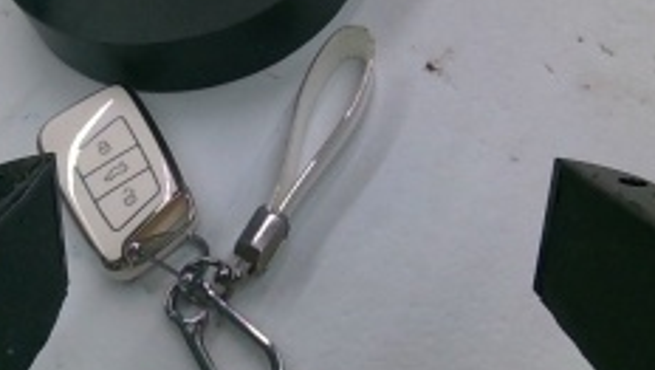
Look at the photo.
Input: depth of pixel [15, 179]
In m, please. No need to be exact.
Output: 0.09 meters.
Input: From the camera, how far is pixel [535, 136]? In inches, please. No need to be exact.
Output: 8 inches.
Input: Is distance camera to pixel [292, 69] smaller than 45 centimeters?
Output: Yes.
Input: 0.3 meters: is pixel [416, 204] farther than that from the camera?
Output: No.
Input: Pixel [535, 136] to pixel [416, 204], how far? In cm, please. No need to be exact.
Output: 5 centimeters.
